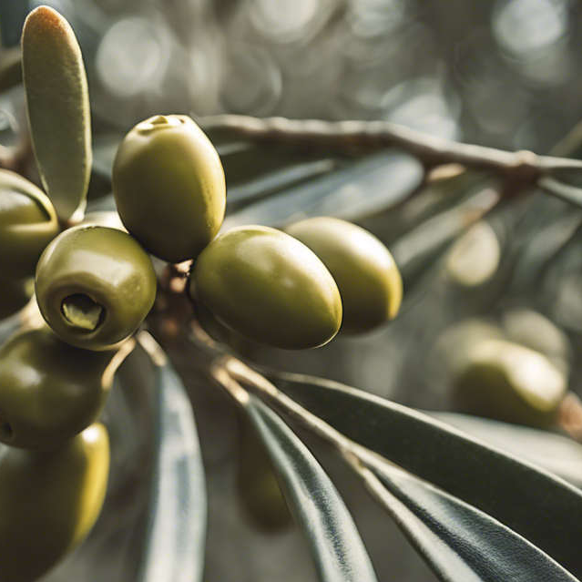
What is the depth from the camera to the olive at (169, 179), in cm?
17.8
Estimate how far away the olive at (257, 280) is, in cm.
17.8
